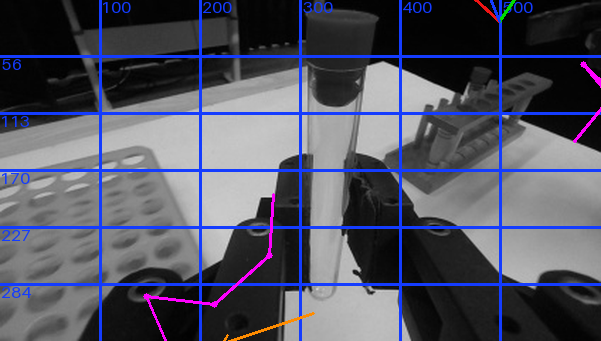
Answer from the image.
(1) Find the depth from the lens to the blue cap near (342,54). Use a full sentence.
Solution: The camera is separated from the blue cap near (342,54) by 5.9 centimetres.
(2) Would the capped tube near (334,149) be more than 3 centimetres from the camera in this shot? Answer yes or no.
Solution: Yes.
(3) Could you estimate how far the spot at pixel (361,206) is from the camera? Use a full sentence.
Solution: The spot at pixel (361,206) lies at roughly 8.4 centimetres from the camera.
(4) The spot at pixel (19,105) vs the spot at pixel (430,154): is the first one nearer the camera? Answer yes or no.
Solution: No.
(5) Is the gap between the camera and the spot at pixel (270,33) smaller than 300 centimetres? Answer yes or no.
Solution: Yes.
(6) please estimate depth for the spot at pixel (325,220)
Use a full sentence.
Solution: Looking through the camera, the spot at pixel (325,220) is about 8.6 centimetres away.
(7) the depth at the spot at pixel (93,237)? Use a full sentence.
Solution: The spot at pixel (93,237) appears at a camera distance of 20.7 centimetres.
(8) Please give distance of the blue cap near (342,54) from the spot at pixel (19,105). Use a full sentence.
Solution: The spot at pixel (19,105) lies at a distance from the blue cap near (342,54) of about 210.5 centimetres.
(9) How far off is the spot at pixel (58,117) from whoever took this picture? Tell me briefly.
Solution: The depth of the spot at pixel (58,117) is 153.7 centimetres.
